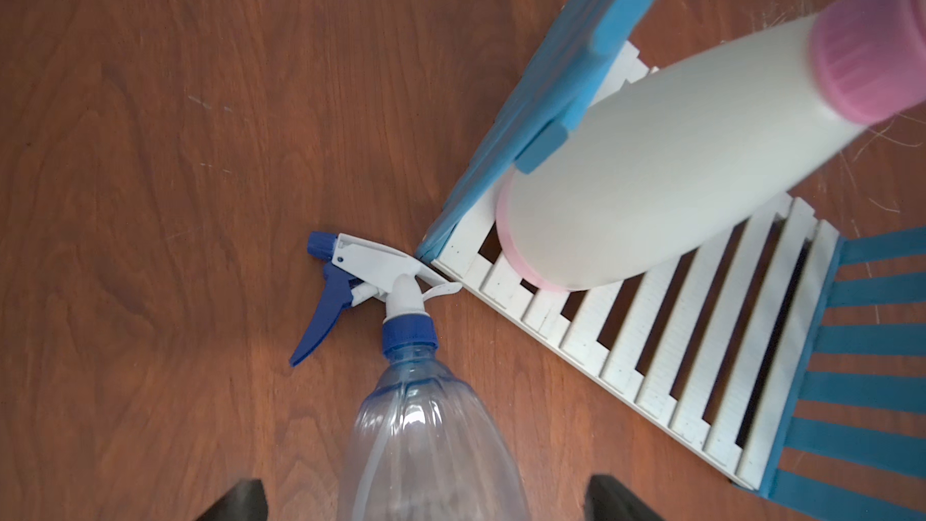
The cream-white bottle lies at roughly 109 mm from the camera.
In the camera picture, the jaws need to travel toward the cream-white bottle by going up.
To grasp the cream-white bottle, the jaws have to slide right.
